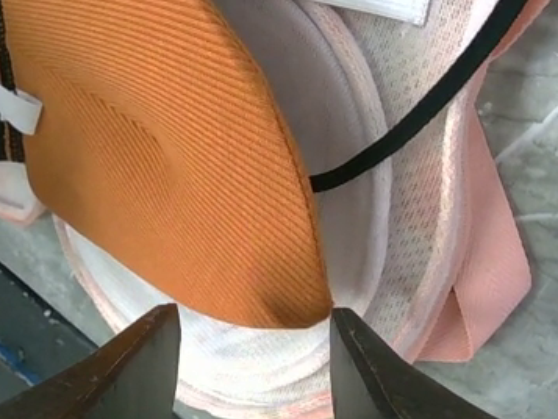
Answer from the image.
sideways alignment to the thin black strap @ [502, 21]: 5.4 cm to the right
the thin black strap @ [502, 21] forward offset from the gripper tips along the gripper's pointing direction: 3.8 cm
